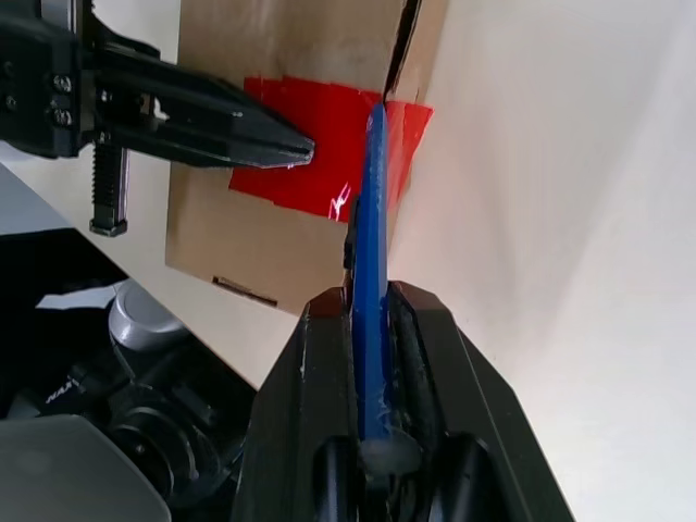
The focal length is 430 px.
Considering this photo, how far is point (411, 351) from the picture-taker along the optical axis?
6.9 centimetres

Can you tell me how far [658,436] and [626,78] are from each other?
0.578ft

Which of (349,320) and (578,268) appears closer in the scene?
(349,320)

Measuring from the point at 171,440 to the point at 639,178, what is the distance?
0.375m

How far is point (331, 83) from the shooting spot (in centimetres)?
15.4

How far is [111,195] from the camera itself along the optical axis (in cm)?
17.9

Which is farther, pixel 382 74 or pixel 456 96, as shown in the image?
pixel 456 96

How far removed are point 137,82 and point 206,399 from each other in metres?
0.316

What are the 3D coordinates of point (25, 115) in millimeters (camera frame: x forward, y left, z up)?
(136, 102, 45)

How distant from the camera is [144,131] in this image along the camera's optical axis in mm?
151

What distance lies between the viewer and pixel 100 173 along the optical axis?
0.571 feet

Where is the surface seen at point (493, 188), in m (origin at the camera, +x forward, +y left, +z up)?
(0.208, -0.074, 0.033)

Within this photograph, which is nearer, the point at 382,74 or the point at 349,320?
the point at 349,320

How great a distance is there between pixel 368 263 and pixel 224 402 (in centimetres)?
36.7

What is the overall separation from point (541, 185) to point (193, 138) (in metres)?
0.155

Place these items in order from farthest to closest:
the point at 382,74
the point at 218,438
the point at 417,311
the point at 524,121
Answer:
the point at 218,438 > the point at 524,121 > the point at 382,74 > the point at 417,311

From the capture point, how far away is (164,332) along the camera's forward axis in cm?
42.4

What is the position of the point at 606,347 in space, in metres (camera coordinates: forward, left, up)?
(0.211, -0.132, -0.045)

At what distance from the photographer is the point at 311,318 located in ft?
0.242

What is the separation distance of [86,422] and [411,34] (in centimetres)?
33.9

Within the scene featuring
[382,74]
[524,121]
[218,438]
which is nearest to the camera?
[382,74]

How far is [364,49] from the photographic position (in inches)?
5.87

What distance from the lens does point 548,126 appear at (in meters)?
0.193
